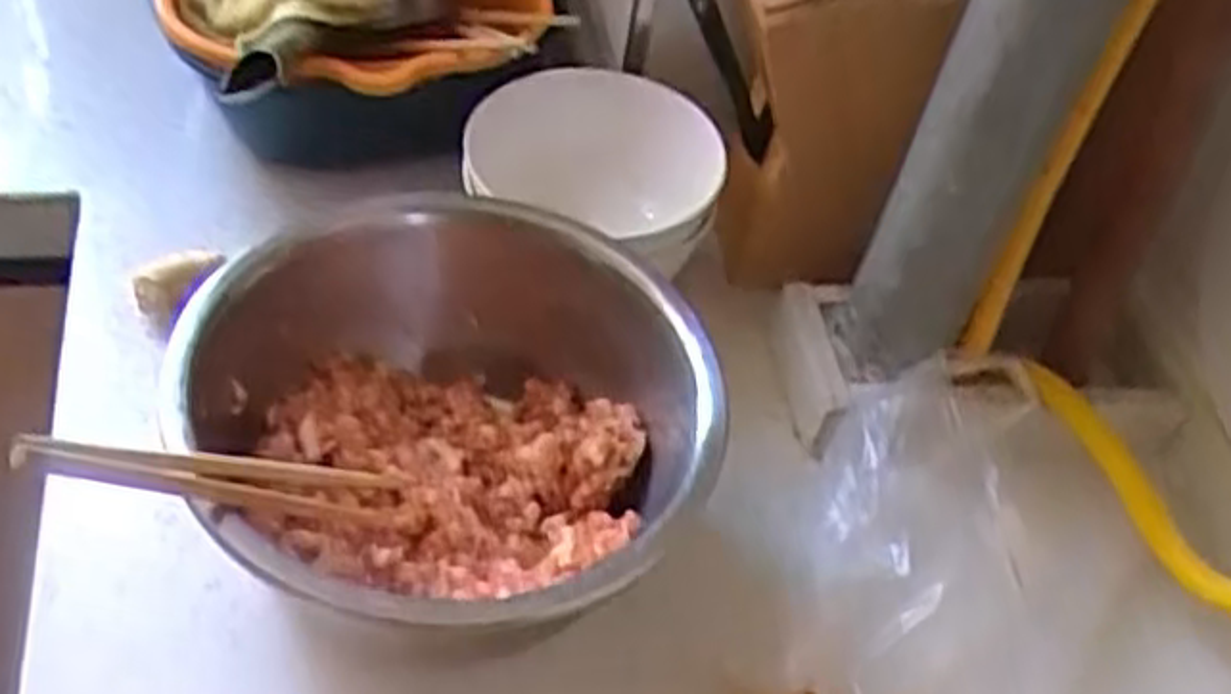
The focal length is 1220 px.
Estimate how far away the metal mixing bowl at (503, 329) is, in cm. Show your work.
Edges: (158, 410), (729, 410)
Actual span ≈ 25.3 cm
Apparent span = 729 − 158 = 571 px
Depth = focal length × actual span ÷ apparent span = 1220 × 25.3 ÷ 571 = 54.1 cm
